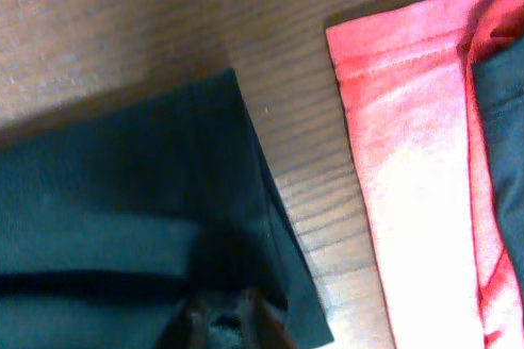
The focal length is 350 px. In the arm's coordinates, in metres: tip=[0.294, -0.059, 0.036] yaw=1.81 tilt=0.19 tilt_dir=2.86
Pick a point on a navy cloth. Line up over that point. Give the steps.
Navy cloth: at (56, 243)
Going straight down, the gripper lands at: (210, 247)
Gap right in the image ~ -0.060 m
Gap up in the image ~ 0.002 m
Image right, in the arm's axes = (cos(yaw), sin(yaw)) = (cos(1.81), sin(1.81)) = (-0.237, 0.972)
Image up, in the arm's axes = (-sin(yaw), cos(yaw)) = (-0.972, -0.237)
Move = gap right * image right + gap up * image up = -0.060 * (-0.237, 0.972) + 0.002 * (-0.972, -0.237) = (0.012, -0.059) m
Goal = tip + move = (0.294, -0.059) + (0.012, -0.059) = (0.306, -0.118) m
Distance to move = sqrt(0.012**2 + (-0.059)**2) = 0.060 m
Lined up to begin with (within 0.02 m)? 0.060 >= 0.02, so no
